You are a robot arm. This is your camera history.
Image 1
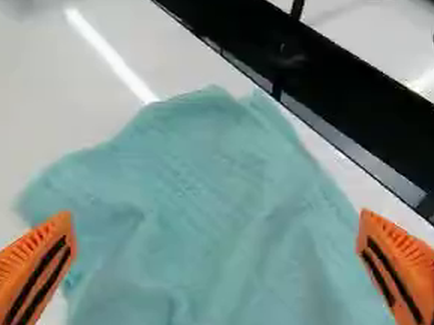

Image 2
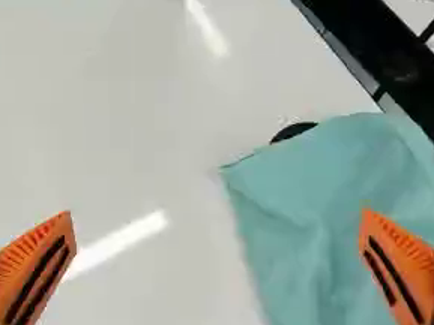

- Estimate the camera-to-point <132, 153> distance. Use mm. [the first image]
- 233 millimeters
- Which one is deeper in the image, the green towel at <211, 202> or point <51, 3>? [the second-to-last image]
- point <51, 3>
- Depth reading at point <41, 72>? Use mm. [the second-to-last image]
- 314 millimeters
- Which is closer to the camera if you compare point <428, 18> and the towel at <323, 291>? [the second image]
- the towel at <323, 291>
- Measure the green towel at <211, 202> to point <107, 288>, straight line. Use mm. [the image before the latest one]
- 74 millimeters
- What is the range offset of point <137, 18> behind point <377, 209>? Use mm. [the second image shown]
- 94 millimeters
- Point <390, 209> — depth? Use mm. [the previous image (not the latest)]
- 247 millimeters
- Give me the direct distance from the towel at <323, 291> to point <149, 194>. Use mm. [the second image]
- 165 millimeters
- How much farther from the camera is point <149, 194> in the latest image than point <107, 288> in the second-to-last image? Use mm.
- 125 millimeters
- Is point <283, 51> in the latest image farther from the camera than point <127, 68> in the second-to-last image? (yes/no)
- yes
